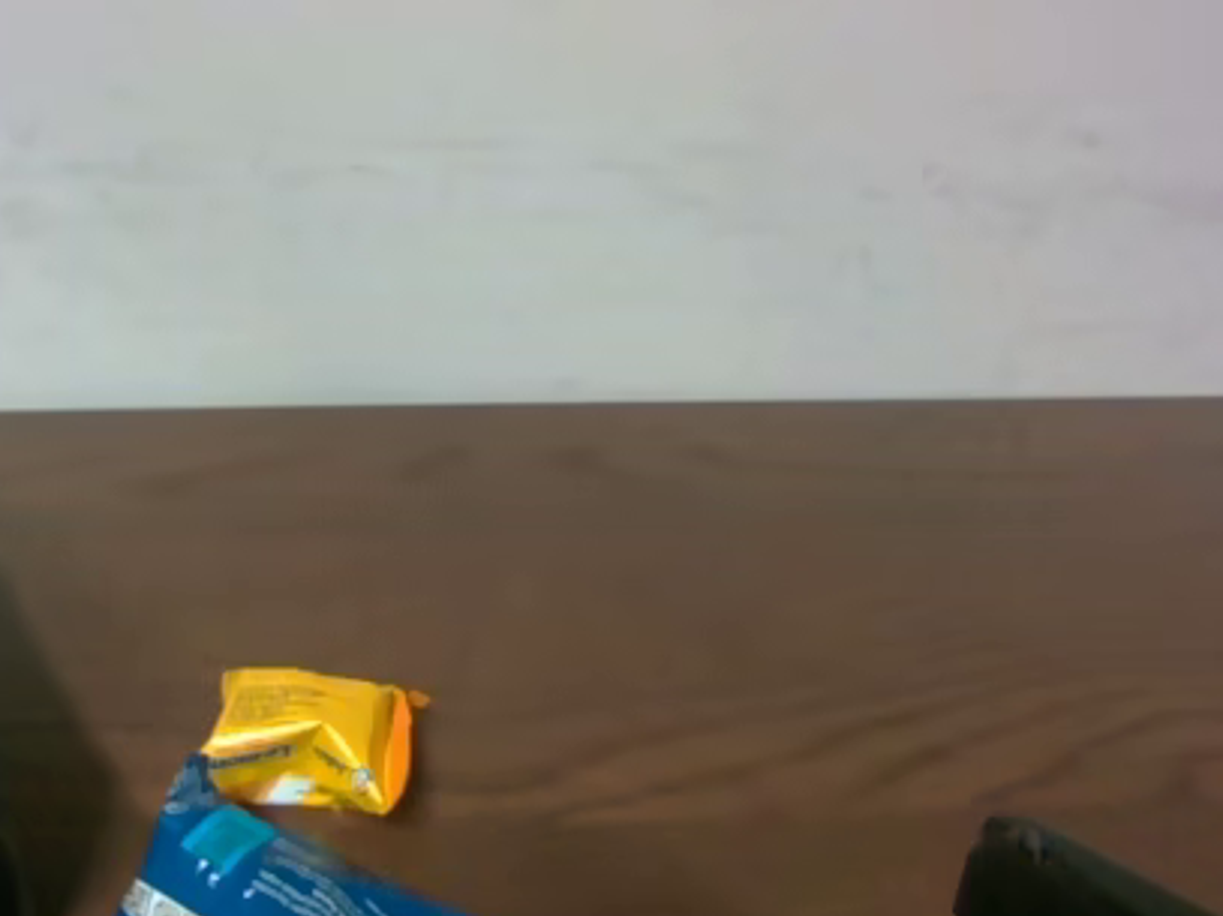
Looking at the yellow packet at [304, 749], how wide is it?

4 cm

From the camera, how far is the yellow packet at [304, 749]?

31 cm

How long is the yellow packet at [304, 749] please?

6 cm

